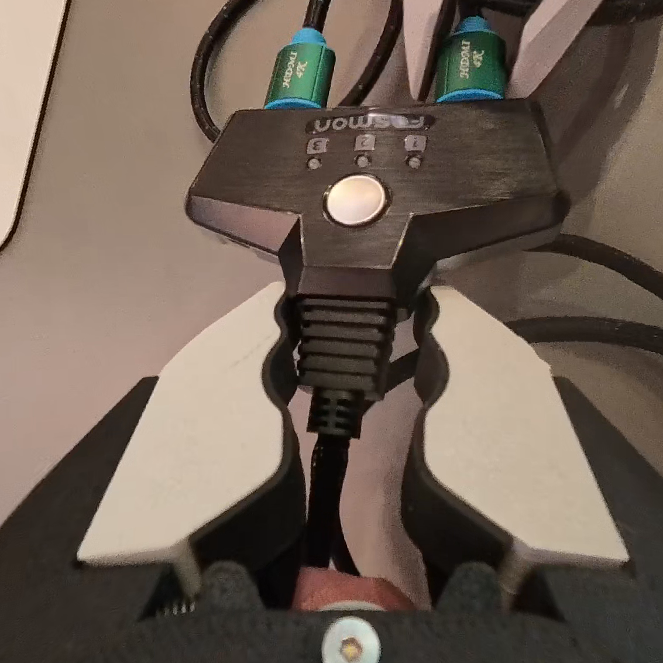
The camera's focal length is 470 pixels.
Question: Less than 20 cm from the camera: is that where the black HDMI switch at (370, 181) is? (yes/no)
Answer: Yes

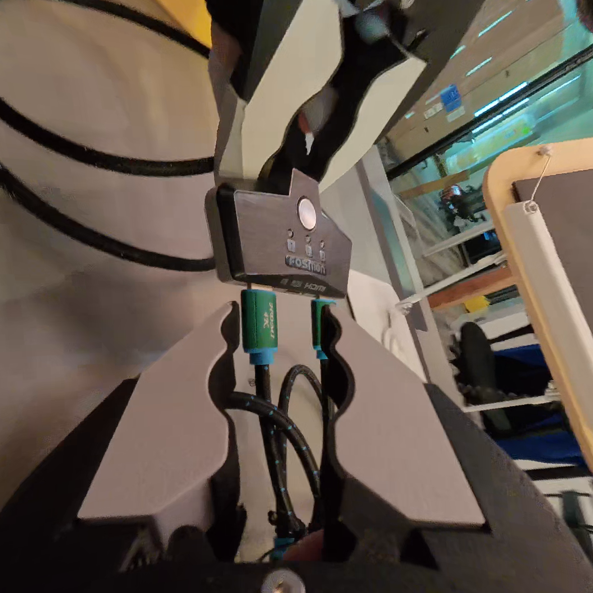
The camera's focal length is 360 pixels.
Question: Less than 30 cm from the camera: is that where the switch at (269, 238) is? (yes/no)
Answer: Yes

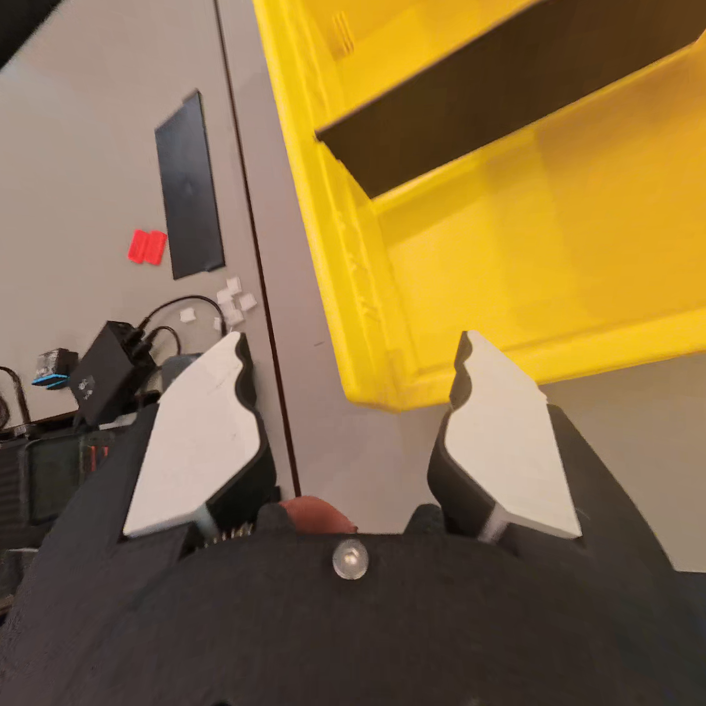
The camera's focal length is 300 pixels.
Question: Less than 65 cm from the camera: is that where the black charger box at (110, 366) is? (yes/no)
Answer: Yes

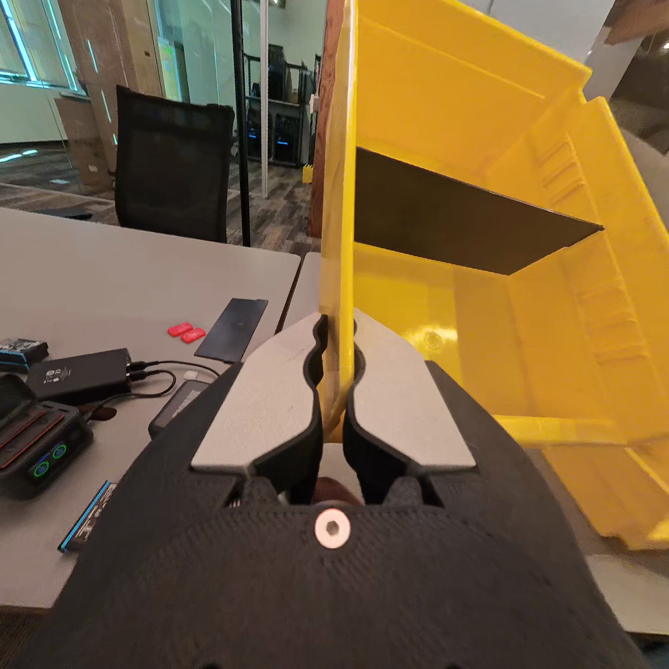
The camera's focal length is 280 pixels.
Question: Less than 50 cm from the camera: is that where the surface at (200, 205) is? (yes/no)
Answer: No

